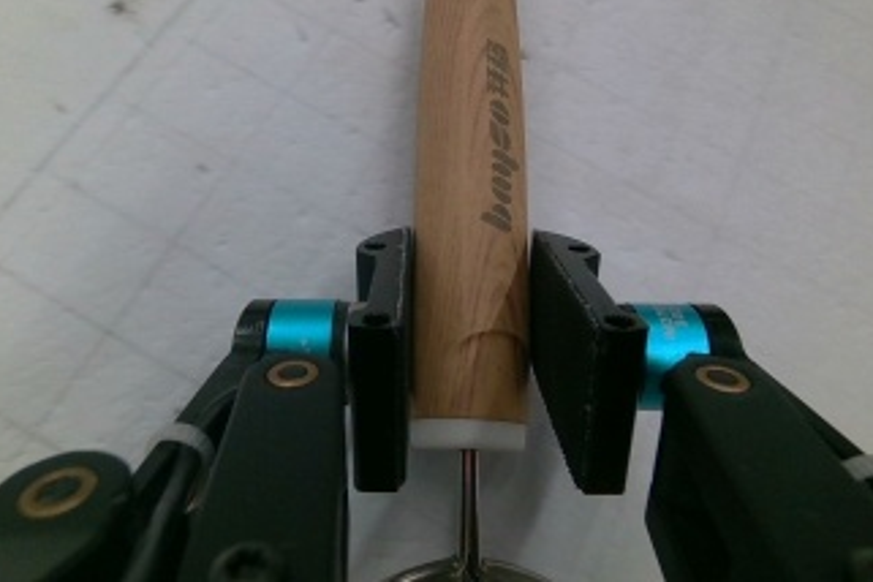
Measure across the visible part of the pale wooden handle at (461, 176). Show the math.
True span: about 1.7 cm
Opposite edges: (420, 176), (523, 176)
Apparent span = 523 - 420 = 103 px
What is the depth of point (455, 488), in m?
0.099
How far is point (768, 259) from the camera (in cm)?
12.6
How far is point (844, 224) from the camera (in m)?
0.132
